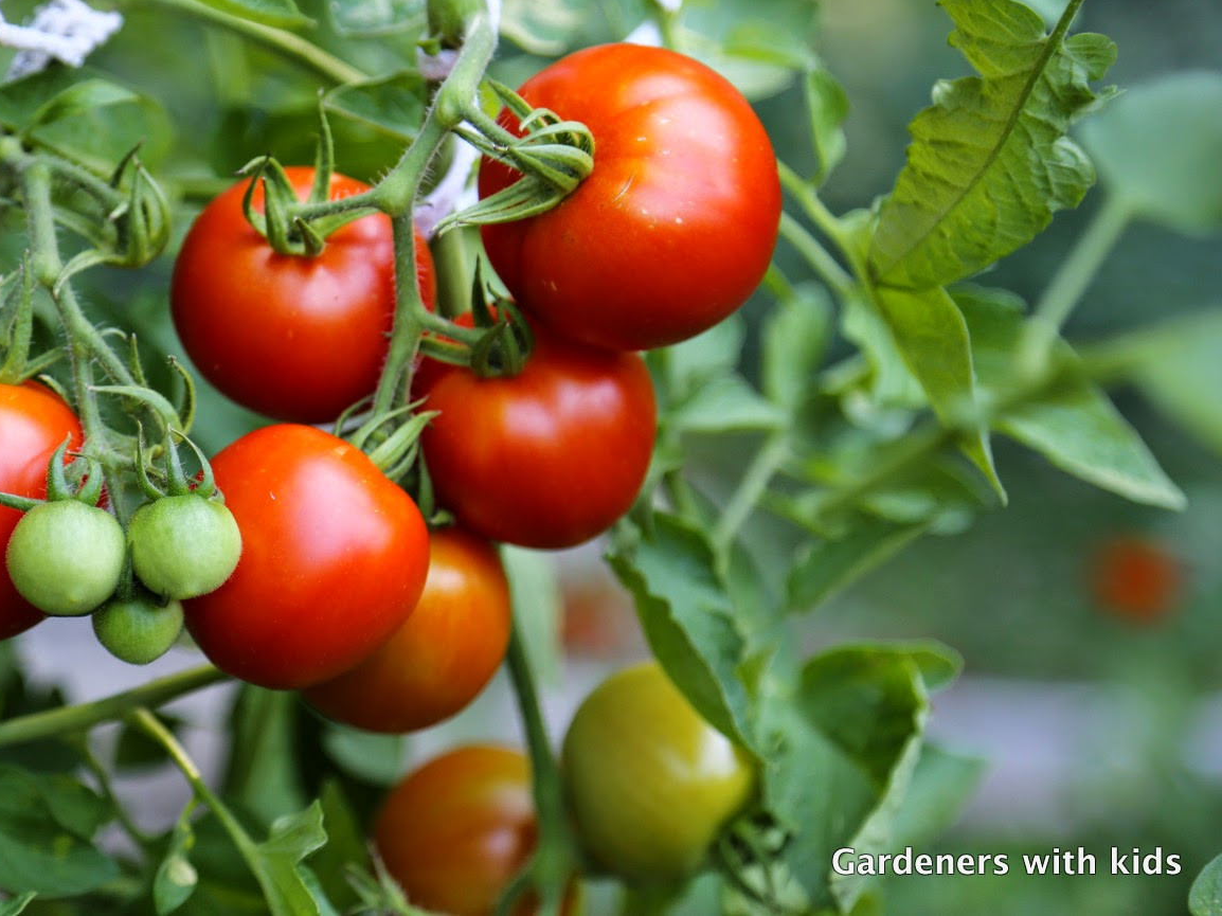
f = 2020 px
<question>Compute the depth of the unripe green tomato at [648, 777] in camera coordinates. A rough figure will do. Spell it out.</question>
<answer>fifty-six centimetres</answer>
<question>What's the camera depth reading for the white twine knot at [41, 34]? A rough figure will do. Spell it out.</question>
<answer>forty-nine centimetres</answer>
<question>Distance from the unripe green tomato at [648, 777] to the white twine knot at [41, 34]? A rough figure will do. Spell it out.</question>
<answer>twenty-six centimetres</answer>
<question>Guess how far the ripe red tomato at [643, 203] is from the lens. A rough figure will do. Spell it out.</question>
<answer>forty-three centimetres</answer>
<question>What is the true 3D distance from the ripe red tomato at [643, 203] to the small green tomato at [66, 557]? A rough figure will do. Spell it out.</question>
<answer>fourteen centimetres</answer>
